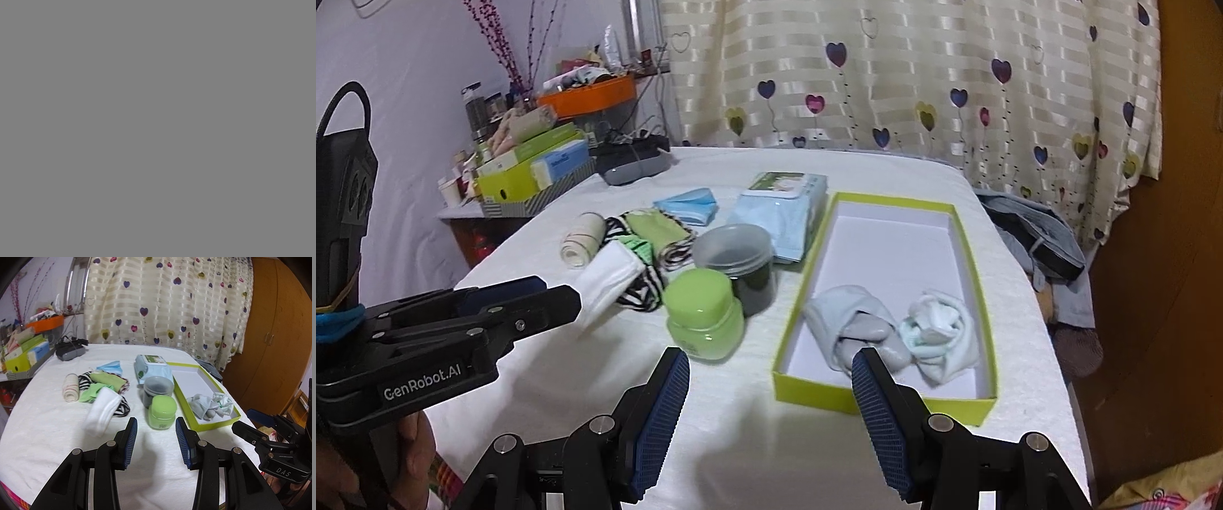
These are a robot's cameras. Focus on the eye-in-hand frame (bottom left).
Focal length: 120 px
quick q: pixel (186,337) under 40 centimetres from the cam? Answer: no
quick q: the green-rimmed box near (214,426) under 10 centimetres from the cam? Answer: no
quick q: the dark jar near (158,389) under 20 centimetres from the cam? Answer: no
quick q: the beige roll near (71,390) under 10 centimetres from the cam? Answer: no
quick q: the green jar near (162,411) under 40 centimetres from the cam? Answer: yes
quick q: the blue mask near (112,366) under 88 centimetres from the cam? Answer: yes
